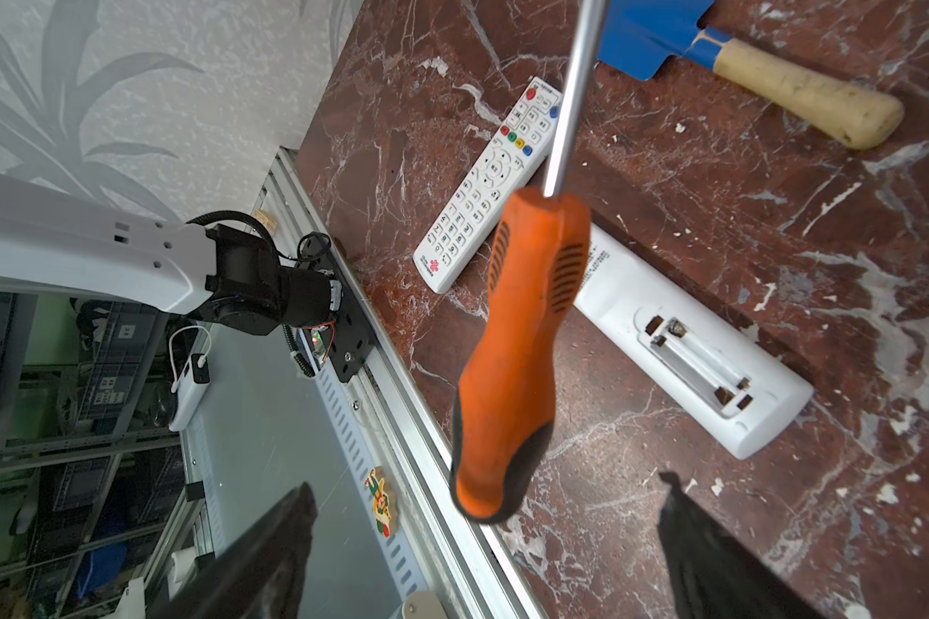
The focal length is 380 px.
- If I flick the blue toy shovel sideways toward whichever left-or-right border of the image is closest, does it go left or right?
- Right.
- If this photo were mirrored left to right, would the blue toy shovel end up on the right half?
- No.
